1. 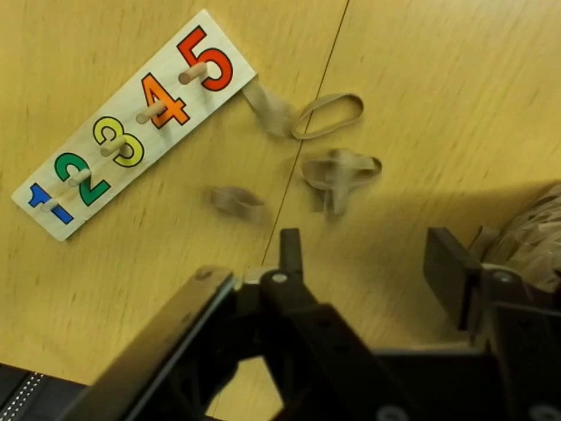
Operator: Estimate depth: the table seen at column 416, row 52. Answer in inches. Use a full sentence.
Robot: The range from the camera to the table seen at column 416, row 52 is 11.4 inches.
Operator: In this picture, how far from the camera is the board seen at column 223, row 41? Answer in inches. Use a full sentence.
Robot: Looking through the camera, the board seen at column 223, row 41 is about 11.3 inches away.
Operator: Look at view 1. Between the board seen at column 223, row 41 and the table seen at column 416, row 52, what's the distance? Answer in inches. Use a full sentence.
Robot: The board seen at column 223, row 41 and the table seen at column 416, row 52 are 5.1 inches apart.
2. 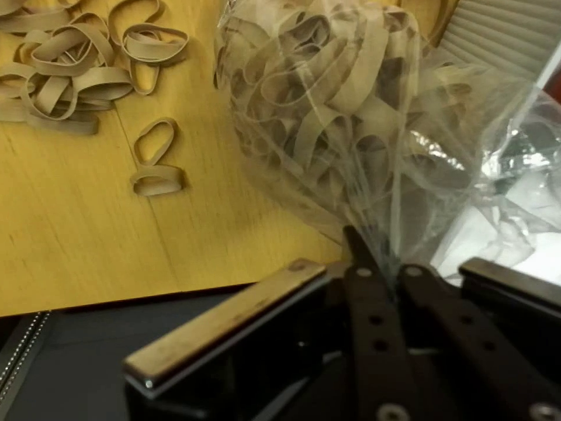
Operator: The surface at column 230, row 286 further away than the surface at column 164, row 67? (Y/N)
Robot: Y
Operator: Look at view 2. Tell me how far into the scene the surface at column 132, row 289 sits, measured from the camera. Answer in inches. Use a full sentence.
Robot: The surface at column 132, row 289 appears at a camera distance of 19.9 inches.
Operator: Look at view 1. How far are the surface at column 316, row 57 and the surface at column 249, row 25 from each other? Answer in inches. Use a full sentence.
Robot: In the real scene, the surface at column 316, row 57 and the surface at column 249, row 25 are separated by 2.0 inches, point to point.
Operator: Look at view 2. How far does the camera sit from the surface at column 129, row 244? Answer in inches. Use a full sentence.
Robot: The surface at column 129, row 244 lies at roughly 18.5 inches from the camera.
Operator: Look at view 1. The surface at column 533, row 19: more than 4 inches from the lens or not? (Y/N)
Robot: Y
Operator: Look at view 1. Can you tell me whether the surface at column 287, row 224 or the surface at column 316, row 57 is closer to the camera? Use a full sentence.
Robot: Looking at the surface at column 287, row 224 and the surface at column 316, row 57, the camera sits closer to the surface at column 316, row 57.
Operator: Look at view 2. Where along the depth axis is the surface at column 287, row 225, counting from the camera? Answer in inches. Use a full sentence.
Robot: In camera coordinates, the surface at column 287, row 225 has a depth of 18.2 inches.
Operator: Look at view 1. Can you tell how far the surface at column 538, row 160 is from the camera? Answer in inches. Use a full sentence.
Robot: The estimated depth of the surface at column 538, row 160 from the camera is 12.3 inches.
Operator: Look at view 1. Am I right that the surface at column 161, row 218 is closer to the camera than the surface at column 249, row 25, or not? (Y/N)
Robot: N
